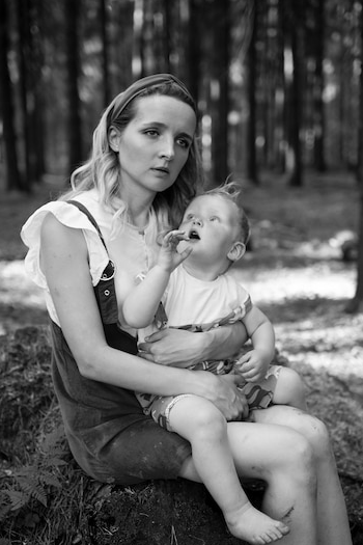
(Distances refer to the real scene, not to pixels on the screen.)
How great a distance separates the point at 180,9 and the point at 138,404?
19.0 m

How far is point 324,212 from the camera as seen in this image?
13.5m

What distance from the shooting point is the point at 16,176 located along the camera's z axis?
55.4ft

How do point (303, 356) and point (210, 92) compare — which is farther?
point (210, 92)

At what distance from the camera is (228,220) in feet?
8.68

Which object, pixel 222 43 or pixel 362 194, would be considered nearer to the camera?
pixel 362 194

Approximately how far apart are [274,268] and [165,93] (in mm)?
6553

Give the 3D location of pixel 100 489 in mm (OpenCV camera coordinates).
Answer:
(-335, 893, 2627)

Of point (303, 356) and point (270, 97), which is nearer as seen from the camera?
point (303, 356)

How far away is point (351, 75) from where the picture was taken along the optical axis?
2670 centimetres

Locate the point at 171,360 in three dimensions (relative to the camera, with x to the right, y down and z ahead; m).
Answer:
(-0.04, 0.34, 2.50)

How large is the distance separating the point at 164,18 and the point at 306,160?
26.5 metres

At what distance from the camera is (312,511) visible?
89.3 inches

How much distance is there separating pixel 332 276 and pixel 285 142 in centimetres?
1772

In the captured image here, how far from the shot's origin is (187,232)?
249cm

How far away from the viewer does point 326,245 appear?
34.0ft

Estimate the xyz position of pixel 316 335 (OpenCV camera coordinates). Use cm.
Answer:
(131, 61, 615)

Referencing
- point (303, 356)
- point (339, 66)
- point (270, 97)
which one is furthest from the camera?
point (270, 97)

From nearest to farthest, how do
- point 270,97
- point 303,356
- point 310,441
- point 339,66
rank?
point 310,441 < point 303,356 < point 339,66 < point 270,97

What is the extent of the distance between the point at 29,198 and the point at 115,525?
14338 millimetres

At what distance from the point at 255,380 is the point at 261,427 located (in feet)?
0.81

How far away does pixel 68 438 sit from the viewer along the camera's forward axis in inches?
104

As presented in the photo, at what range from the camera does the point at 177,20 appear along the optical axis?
21.6 meters
